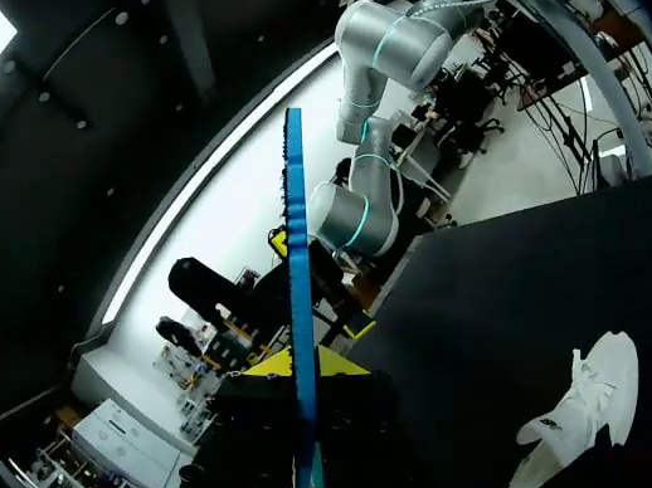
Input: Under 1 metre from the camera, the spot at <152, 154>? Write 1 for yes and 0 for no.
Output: 0
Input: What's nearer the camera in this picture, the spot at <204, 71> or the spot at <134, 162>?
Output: The spot at <204, 71>
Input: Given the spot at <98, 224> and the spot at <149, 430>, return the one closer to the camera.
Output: The spot at <149, 430>
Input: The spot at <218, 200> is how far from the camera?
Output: Approximately 3.08 metres
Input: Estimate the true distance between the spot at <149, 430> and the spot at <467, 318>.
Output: Approximately 3.52 metres
